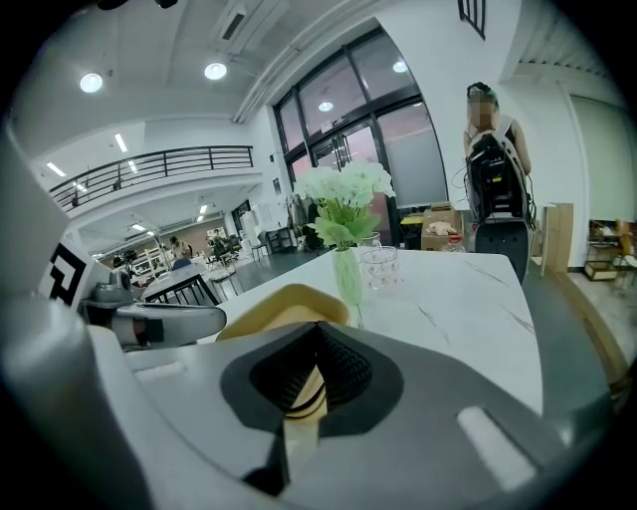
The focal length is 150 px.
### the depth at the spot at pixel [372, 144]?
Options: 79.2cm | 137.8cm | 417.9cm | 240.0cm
240.0cm

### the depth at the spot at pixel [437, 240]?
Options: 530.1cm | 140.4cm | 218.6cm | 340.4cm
140.4cm

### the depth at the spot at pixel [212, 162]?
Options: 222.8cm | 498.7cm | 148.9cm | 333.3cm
333.3cm

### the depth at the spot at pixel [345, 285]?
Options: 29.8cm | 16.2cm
29.8cm

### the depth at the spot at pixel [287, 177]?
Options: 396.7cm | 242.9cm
396.7cm

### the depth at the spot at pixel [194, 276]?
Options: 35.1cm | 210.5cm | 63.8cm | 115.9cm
115.9cm

